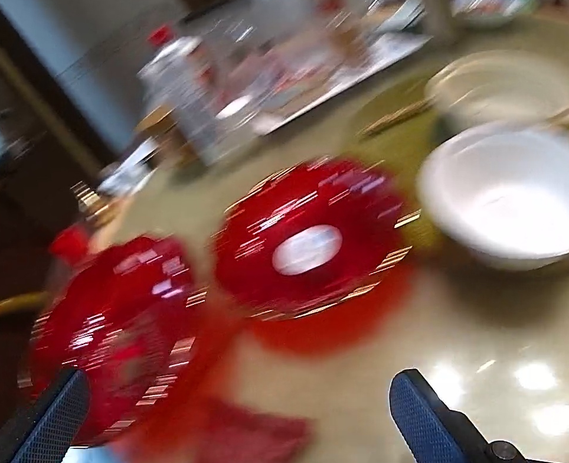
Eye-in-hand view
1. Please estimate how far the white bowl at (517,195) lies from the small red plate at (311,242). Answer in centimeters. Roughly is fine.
17 cm
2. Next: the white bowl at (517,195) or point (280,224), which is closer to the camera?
the white bowl at (517,195)
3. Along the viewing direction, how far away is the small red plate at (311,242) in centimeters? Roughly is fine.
28 cm
